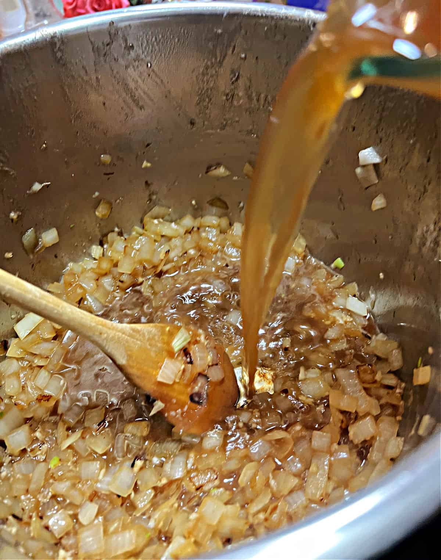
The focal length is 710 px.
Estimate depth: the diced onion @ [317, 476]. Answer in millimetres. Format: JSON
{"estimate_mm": 262}
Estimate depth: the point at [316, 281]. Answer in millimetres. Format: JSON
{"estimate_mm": 330}
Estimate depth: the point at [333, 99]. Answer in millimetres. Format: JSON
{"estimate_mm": 228}
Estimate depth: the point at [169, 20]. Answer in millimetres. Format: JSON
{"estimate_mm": 284}
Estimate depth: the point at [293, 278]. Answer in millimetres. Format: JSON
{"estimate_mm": 331}
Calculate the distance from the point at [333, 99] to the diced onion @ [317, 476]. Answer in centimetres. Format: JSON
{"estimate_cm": 14}
